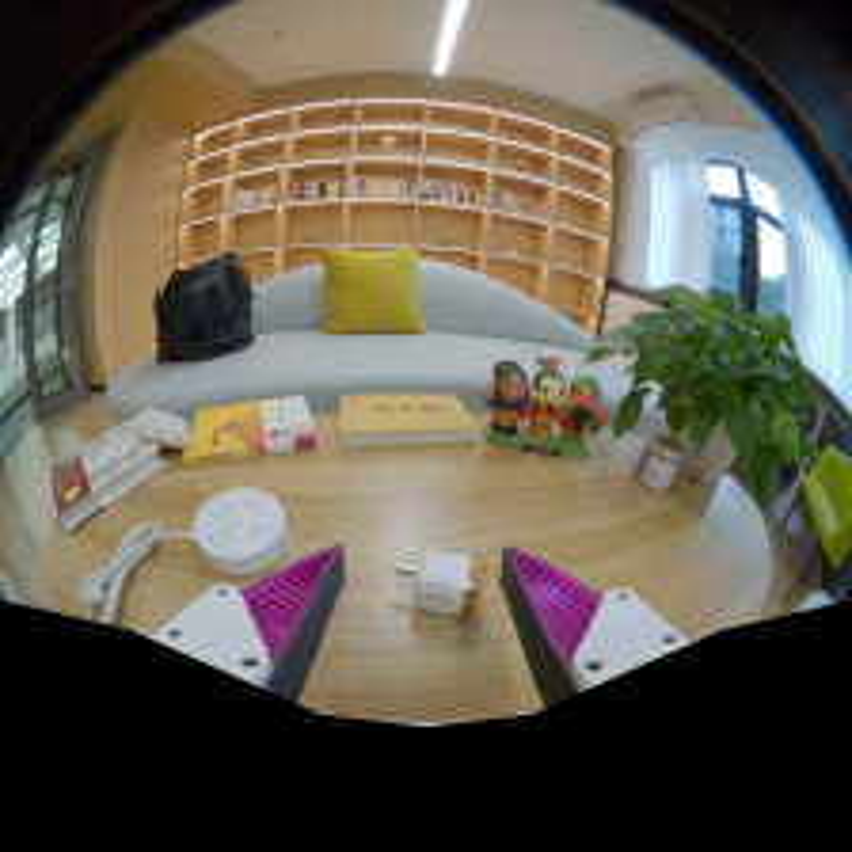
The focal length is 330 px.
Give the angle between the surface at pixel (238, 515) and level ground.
3°
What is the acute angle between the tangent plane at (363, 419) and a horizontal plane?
2°
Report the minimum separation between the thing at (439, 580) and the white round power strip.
5.2 inches
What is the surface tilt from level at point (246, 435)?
1°
